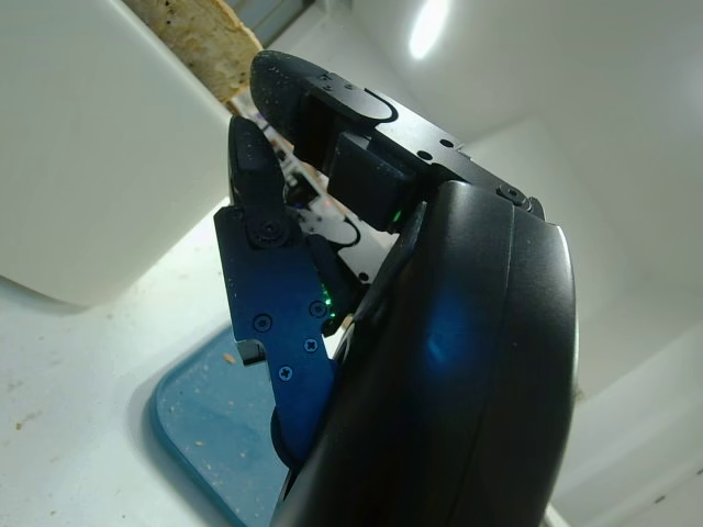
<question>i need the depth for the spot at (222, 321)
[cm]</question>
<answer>Around 33.9 cm</answer>
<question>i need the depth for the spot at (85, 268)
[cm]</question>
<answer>Around 20.1 cm</answer>
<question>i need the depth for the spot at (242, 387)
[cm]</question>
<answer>Around 29.1 cm</answer>
